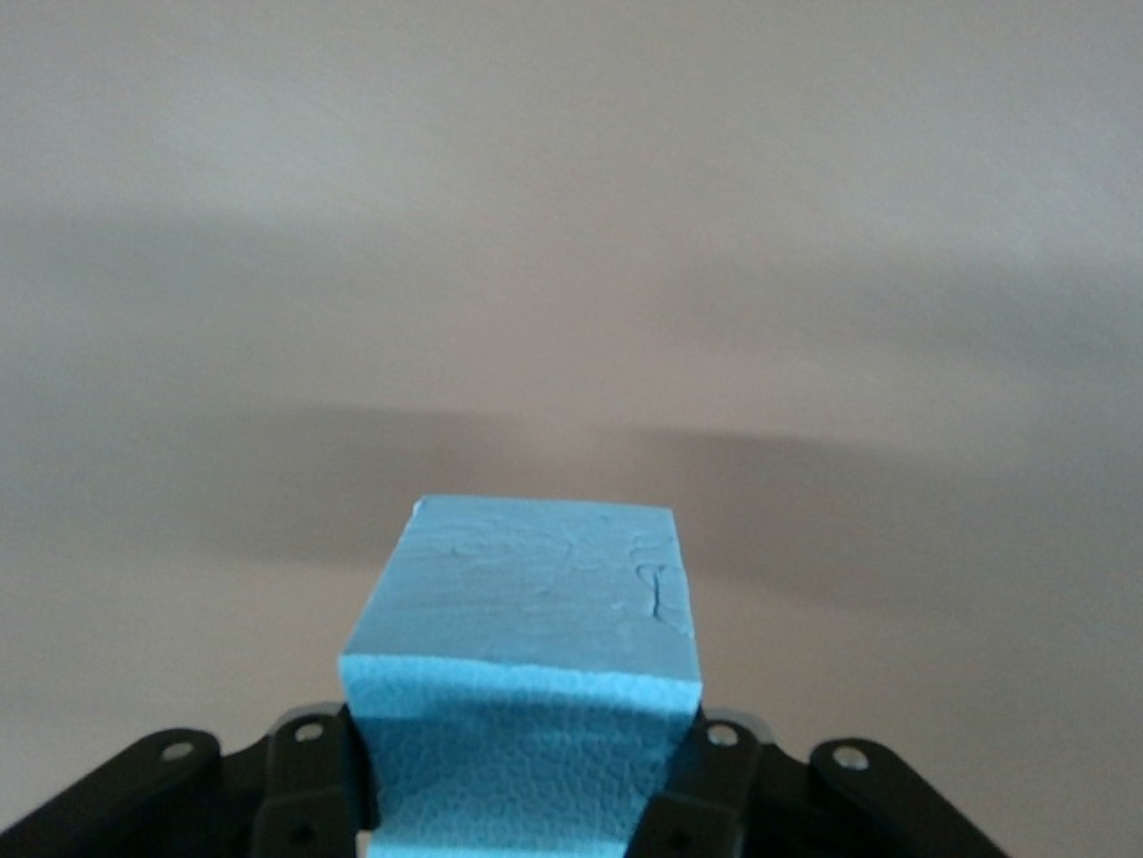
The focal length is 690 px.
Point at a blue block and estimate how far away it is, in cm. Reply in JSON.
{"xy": [522, 680], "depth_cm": 11.5}
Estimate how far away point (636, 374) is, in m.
0.27
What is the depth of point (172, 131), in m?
0.26
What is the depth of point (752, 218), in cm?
25.0
